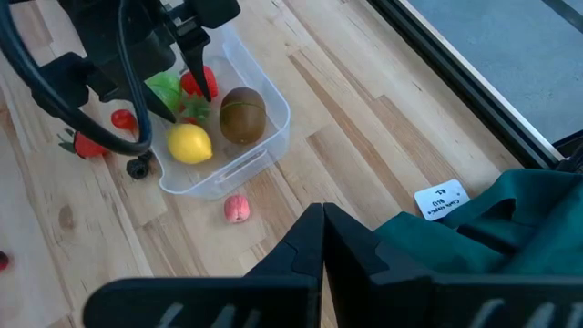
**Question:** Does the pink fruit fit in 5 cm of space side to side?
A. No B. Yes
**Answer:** B

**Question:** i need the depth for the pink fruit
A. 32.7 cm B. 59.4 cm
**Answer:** A

